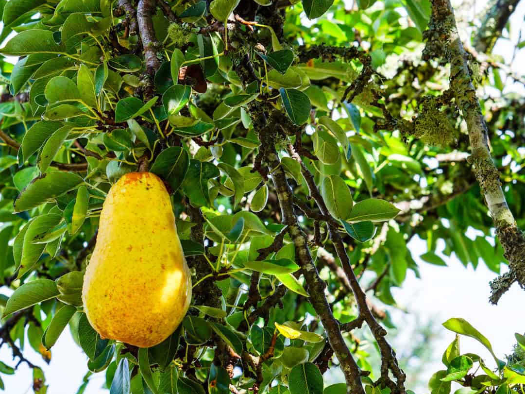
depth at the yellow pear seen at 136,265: 63.0 cm.
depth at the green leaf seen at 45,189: 70.4 cm.
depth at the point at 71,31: 72.3 cm.
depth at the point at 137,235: 63.8 cm.
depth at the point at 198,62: 75.1 cm.
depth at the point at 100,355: 71.6 cm.
